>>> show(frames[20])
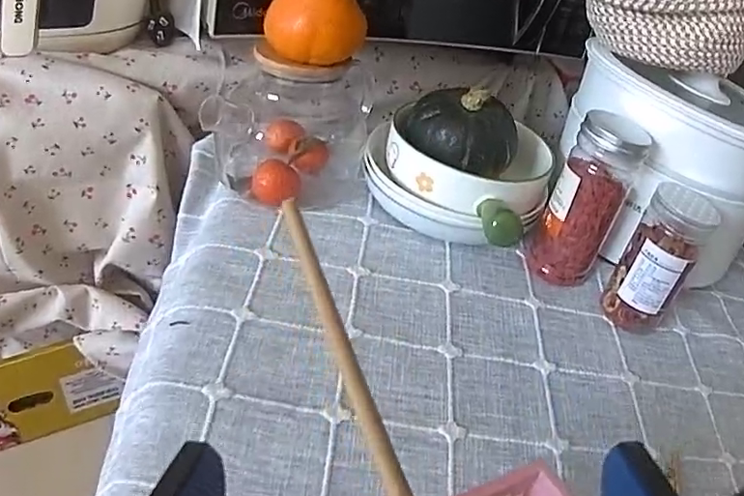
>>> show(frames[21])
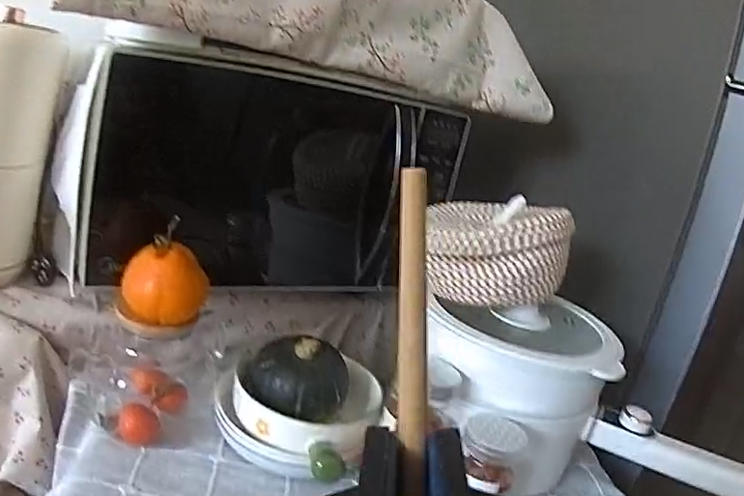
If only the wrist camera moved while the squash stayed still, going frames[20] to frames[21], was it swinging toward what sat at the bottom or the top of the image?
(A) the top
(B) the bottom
(A) the top
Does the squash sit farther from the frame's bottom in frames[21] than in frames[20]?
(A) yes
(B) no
(B) no
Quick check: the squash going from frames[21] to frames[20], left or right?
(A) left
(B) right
(B) right
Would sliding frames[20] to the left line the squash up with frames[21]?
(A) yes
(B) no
(A) yes
